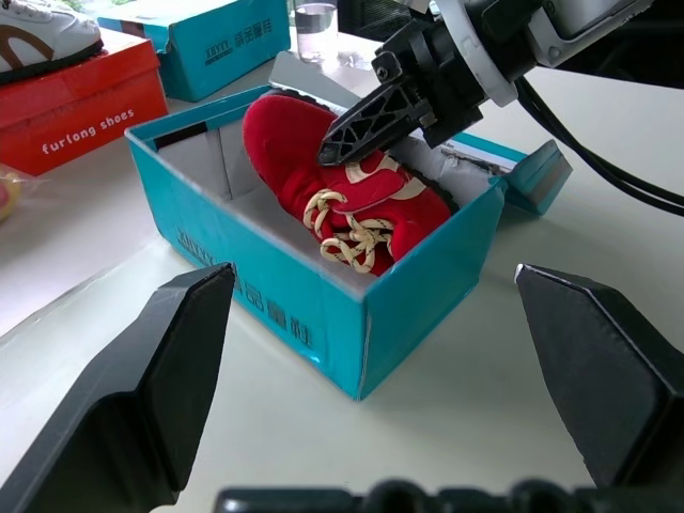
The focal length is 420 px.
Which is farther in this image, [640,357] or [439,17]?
[439,17]

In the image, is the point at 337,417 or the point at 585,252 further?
the point at 585,252

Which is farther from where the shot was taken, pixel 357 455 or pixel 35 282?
pixel 35 282

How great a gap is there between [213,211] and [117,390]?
0.578 ft

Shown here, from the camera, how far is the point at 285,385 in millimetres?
230

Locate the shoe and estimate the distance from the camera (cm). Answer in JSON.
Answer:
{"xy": [354, 193], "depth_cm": 24.3}

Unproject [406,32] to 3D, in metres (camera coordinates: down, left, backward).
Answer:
(-0.116, -0.034, -0.215)

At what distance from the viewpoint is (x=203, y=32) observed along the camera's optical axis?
19.75 inches

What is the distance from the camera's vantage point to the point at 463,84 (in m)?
0.210

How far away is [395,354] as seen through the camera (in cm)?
22.2

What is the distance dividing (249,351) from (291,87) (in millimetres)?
208

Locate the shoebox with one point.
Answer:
[428, 289]

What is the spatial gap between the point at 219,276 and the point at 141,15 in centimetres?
54.4

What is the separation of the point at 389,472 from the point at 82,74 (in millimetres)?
460

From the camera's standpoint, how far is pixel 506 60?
195mm

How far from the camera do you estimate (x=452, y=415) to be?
8.36 inches

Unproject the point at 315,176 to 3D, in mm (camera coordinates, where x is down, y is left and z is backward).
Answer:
(-51, 15, -267)

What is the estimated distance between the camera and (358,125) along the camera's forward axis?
0.237 m

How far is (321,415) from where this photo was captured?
0.216m
